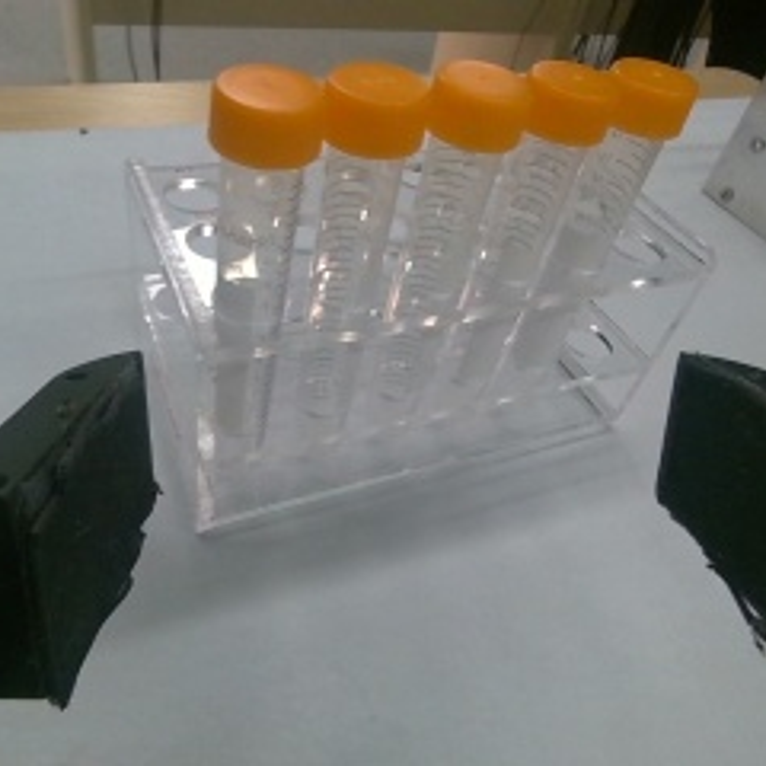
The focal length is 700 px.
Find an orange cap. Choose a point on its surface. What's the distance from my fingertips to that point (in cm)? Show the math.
Where the fingertips would meet: at (396, 395), depth ≈ 11.2 cm
Orange cap: at (266, 97), depth ≈ 12.0 cm
Ahead = object depth - fingertip depth = 12.0 - 11.2 = 0.8 cm
Right of the fingertips ≈ -2.2 cm
Down from the fingertips ≈ -5.2 cm
Distance = √(ahead² + right² + down²) = √(0.8² + (-2.2)² + (-5.2)²) = 5.7 cm
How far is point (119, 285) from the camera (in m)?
0.268
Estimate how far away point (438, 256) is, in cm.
16.8
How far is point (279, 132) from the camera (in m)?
0.120
